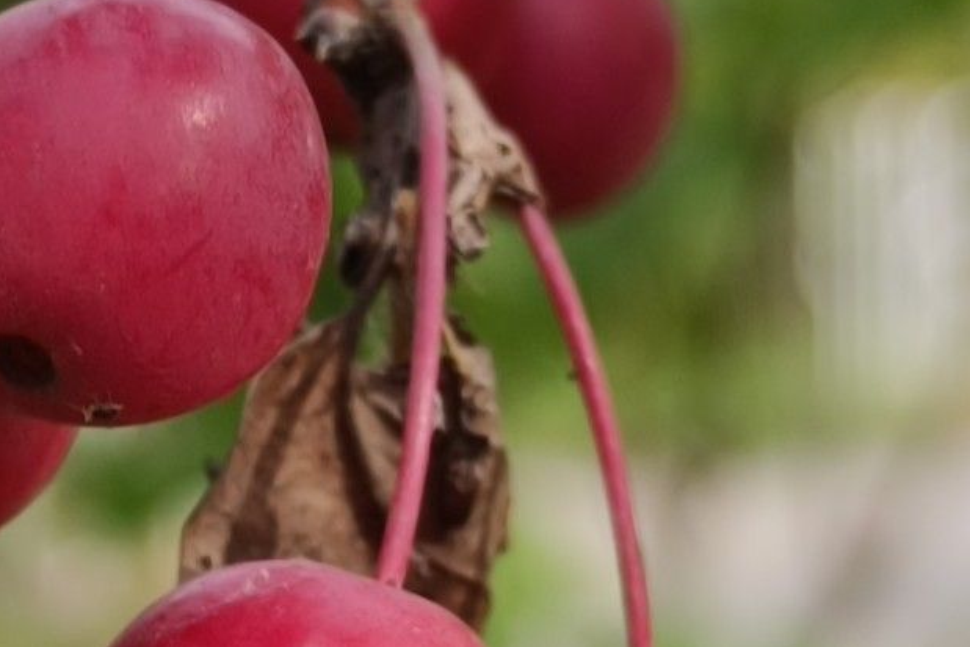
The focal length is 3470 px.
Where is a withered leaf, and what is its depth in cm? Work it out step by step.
Location: (353, 466)
Edges: (221, 469), (508, 477)
Span in pixels = sqrt((508 - 221)^2 + (477 - 469)^2) = 287 px
Real span ≈ 1.3 cm
Depth = focal length * real span / span in pixels = 3470 * 1.3 / 287 = 15.7 cm
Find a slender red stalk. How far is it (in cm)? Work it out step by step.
Location: (423, 307)
Edges: (400, 583), (423, 25)
Span in pixels = sqrt((423 - 400)^2 + (583 - 25)^2) = 558 px
Real span ≈ 2.4 cm
Depth = focal length * real span / span in pixels = 3470 * 2.4 / 558 = 14.9 cm
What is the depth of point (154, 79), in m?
0.14
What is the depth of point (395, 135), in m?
0.15
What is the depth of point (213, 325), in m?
0.14
